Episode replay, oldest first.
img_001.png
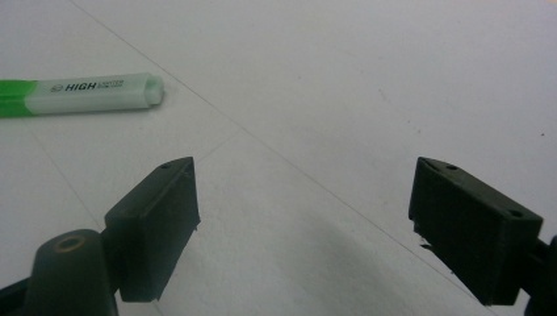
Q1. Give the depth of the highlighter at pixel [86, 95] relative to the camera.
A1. 7 inches

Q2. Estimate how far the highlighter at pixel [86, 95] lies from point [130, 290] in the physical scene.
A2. 6 inches

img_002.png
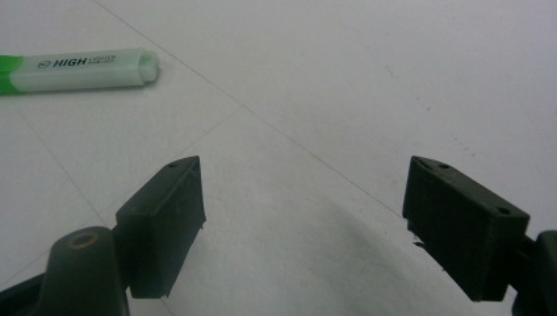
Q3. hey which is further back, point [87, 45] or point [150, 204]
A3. point [87, 45]

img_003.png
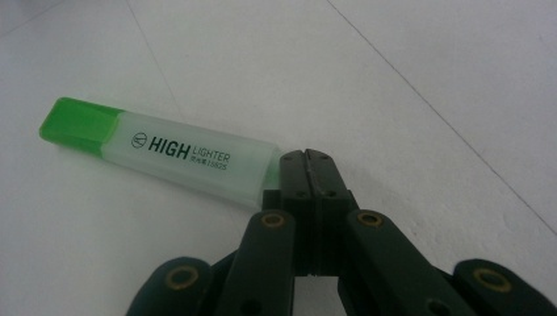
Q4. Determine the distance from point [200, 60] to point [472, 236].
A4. 6 inches

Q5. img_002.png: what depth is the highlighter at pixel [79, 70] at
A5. 7 inches

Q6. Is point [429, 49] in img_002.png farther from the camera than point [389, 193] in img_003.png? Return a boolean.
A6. true

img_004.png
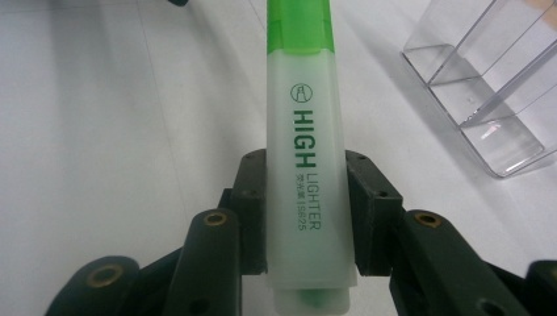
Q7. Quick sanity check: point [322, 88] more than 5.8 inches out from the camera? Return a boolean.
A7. false

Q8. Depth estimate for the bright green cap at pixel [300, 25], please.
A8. 4 inches

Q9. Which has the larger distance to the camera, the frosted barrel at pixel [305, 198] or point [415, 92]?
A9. point [415, 92]

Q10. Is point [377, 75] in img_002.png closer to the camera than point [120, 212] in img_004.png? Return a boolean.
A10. false

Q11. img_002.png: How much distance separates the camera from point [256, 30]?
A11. 8 inches

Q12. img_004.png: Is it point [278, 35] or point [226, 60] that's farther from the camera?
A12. point [226, 60]

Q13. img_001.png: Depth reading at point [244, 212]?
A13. 6 inches

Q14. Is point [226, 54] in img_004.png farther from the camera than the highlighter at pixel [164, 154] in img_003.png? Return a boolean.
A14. true

